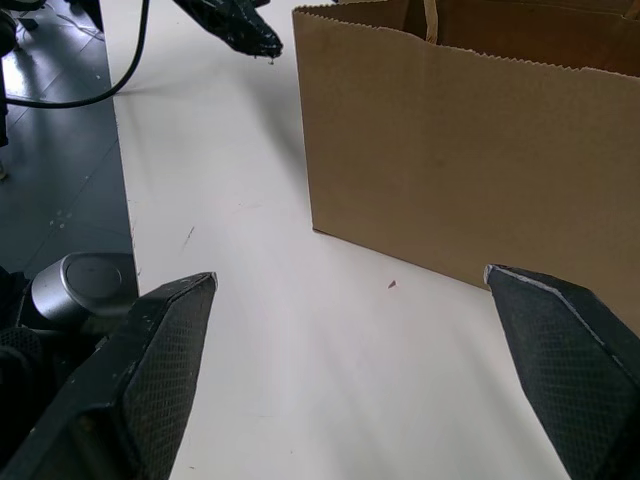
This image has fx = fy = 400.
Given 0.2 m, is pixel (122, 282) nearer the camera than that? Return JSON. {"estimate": false}
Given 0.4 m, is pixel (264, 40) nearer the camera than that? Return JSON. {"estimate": true}
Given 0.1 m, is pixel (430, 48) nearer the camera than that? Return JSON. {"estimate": false}
